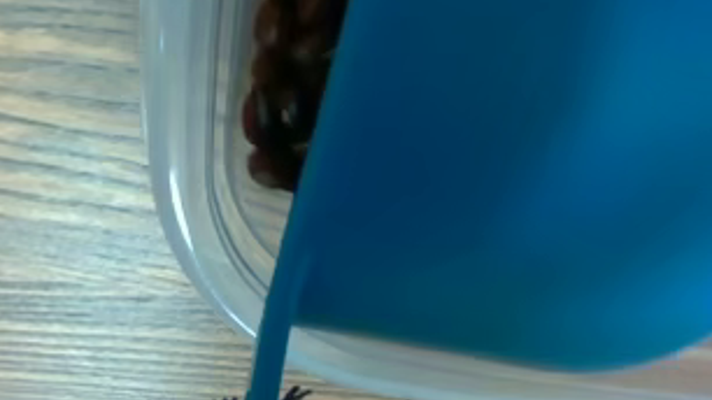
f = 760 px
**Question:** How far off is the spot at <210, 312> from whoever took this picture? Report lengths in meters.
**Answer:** About 0.206 m

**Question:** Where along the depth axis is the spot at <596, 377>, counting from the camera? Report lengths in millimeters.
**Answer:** About 227 mm

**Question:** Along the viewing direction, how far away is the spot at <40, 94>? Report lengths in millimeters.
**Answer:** About 164 mm

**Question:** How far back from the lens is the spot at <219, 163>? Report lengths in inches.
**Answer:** About 6.8 in

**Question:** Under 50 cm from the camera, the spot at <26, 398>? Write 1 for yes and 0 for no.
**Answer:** 1

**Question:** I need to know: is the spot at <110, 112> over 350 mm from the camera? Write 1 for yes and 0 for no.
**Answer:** 0

